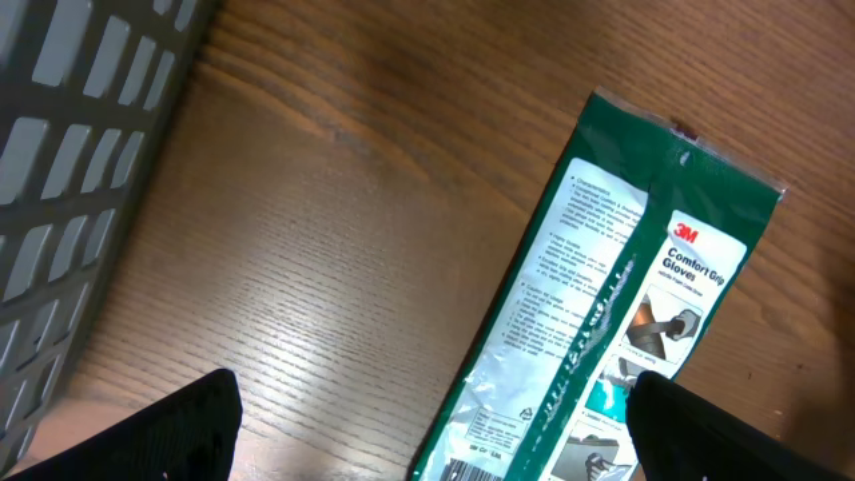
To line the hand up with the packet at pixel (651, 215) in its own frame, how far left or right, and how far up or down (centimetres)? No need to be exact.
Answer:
Move 13 cm to the right and 3 cm down.
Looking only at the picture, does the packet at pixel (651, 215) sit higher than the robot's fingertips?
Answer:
Yes.
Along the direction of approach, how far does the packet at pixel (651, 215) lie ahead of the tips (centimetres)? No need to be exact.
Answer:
17 cm from the fingertips.
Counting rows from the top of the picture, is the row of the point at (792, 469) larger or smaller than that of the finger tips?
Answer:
The row number is larger for the point at (792, 469).
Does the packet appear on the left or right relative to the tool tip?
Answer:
Right, judging by the image.
